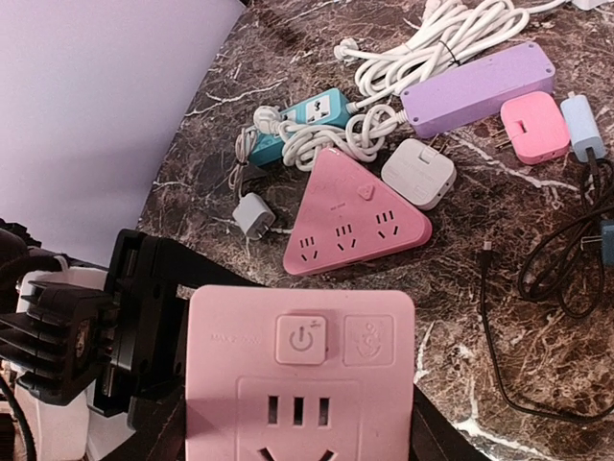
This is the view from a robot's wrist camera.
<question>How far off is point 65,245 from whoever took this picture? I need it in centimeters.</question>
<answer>Point 65,245 sits about 56.9 centimeters away.</answer>
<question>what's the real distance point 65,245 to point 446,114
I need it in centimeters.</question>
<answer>About 70.4 centimeters.</answer>
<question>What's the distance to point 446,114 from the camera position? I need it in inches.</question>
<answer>10.8 inches from the camera.</answer>
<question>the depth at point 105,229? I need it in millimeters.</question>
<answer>Roughly 630 millimeters from the viewpoint.</answer>
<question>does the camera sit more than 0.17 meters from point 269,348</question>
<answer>No.</answer>
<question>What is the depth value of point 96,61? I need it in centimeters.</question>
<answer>51.8 centimeters, roughly.</answer>
